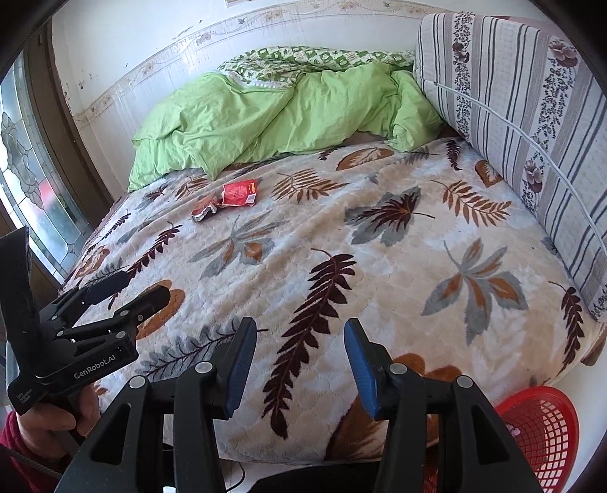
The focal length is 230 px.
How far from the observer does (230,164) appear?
0.633 metres

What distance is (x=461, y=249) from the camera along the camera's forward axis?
0.883ft

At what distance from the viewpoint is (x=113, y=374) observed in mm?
232

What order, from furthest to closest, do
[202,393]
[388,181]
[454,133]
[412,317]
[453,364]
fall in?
[454,133] > [388,181] > [412,317] > [453,364] > [202,393]

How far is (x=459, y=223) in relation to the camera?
304 mm

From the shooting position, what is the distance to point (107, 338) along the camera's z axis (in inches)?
3.98

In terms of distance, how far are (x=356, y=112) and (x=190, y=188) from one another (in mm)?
507

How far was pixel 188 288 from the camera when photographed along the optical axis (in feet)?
1.065

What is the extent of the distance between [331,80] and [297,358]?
0.722 metres

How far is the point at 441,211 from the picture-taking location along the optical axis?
0.333 metres

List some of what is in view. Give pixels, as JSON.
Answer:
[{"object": "leaded glass window", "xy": [27, 171]}, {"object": "red mesh basket", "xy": [539, 436]}]

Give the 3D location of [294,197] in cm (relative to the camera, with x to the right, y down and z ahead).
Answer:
(-1.0, -12.2, 42.6)

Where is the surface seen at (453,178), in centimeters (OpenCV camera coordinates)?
(32.4, -17.6, 38.9)

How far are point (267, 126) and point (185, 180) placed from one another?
0.299m

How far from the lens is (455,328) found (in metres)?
0.199

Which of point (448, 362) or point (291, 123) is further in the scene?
point (291, 123)

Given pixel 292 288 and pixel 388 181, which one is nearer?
pixel 292 288

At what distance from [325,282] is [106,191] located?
134.2 cm
